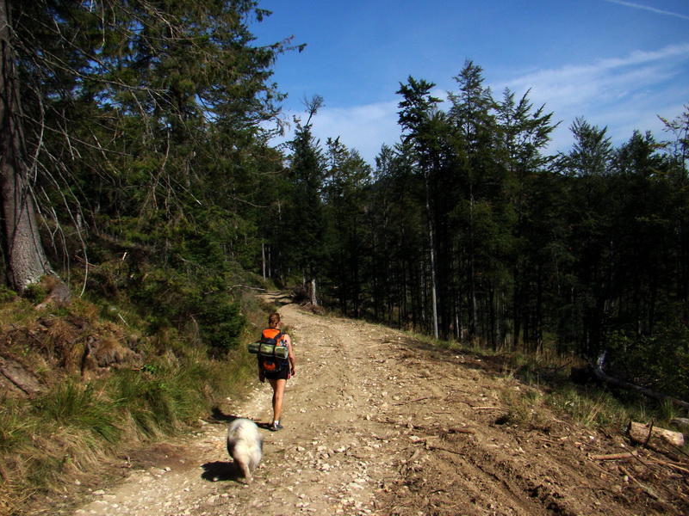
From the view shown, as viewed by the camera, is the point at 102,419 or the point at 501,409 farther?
the point at 501,409

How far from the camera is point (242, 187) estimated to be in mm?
13345

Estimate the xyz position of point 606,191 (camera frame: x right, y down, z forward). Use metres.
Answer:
(15.50, -3.94, 23.14)

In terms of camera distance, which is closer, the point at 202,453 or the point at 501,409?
the point at 202,453

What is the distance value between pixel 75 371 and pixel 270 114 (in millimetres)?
9989

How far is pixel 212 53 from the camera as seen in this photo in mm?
7127

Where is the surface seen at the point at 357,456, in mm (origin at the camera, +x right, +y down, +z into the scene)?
(163, 2359, 4767)

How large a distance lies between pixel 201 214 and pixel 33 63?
336cm

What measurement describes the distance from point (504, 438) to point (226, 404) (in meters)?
4.43

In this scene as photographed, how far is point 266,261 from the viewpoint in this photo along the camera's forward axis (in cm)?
5125

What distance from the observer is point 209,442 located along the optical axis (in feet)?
17.4

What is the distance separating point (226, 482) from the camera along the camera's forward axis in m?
4.16

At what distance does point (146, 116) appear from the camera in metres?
6.18

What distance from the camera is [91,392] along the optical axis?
188 inches

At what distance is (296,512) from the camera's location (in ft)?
11.7

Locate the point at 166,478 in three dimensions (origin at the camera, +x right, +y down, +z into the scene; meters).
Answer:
(-1.81, 2.26, 4.17)

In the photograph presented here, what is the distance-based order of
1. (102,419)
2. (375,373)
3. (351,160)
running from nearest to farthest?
(102,419) < (375,373) < (351,160)

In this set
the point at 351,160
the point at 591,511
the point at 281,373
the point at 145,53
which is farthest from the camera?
the point at 351,160

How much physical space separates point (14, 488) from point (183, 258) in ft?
15.9

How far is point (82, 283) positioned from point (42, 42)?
4235 millimetres

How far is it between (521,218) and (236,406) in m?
21.1

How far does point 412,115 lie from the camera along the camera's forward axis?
21253 mm

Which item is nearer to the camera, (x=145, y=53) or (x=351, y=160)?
(x=145, y=53)
